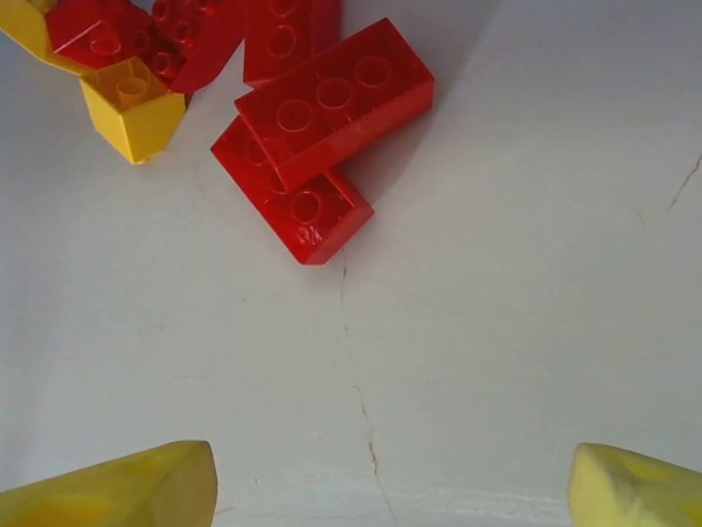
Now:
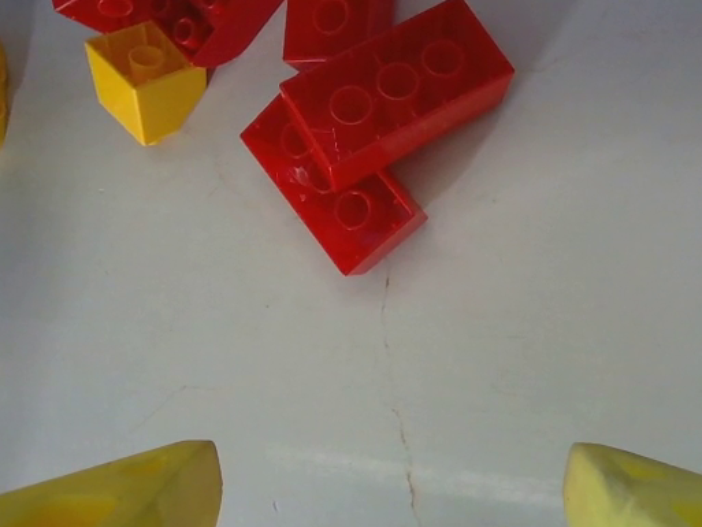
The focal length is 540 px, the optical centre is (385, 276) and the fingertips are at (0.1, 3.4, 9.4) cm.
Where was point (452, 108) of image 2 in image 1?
[381, 113]
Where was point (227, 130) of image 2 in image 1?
[204, 147]
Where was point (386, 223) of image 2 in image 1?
[334, 217]
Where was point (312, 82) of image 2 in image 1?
[262, 98]
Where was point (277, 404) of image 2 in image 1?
[255, 389]
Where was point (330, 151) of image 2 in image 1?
[279, 156]
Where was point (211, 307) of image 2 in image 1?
[195, 304]
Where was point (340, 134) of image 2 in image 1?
[287, 141]
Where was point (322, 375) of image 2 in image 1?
[292, 359]
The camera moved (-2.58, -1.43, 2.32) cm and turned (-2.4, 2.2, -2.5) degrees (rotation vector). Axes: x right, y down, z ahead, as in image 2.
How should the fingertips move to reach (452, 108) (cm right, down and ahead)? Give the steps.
Same point in image 1: (381, 113)
Lens distortion: small
With the camera's turn undone = (381, 113) rotated by (2.4, -2.2, 2.5) degrees = (368, 87)
Parallax in x = 368 − 452 = -84 px
Pixels from centre = 368 − 385 = -17 px
Depth = (focal length × move right − pixels from centre × move ahead) / parallax = (540 × (-2.58) − (-17) × 2.32) / (-84) = (-1393.2 − (-39.44)) / (-84) = -1353.76 / (-84) = 16.1 cm
Right of the camera = (x − centre x) × depth / focal length = (452 − 385) × 16.1 / 540 = 2.0 cm
Down from the camera = (y − centre y) × depth / focal length = (108 − 276) × 16.1 / 540 = -5.0 cm
From the fingertips = (right, down, depth) − fingertips = (2.0, -5.0, 16.1) − (0.1, 3.4, 9.4) = (1.9, -8.4, 6.7) cm
Between the fingers? no
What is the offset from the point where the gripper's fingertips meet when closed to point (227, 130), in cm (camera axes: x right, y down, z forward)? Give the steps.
Same point in image 1: (204, 147)
Lens distortion: small
With the camera's turn undone = (204, 147) rotated by (2.4, -2.2, 2.5) degrees = (185, 112)
Parallax in x = 185 − 227 = -42 px
Pixels from centre = 185 − 385 = -200 px
Depth = (focal length × move right − pixels from centre × move ahead) / parallax = (540 × (-2.58) − (-200) × 2.32) / (-42) = (-1393.2 − (-464)) / (-42) = -929.2 / (-42) = 22.1 cm
Right of the camera = (x − centre x) × depth / focal length = (227 − 385) × 22.1 / 540 = -6.5 cm
Down from the camera = (y − centre y) × depth / focal length = (130 − 276) × 22.1 / 540 = -6.0 cm
From the fingertips = (right, down, depth) − fingertips = (-6.5, -6.0, 22.1) − (0.1, 3.4, 9.4) = (-6.6, -9.4, 12.7) cm
Between the fingers? no
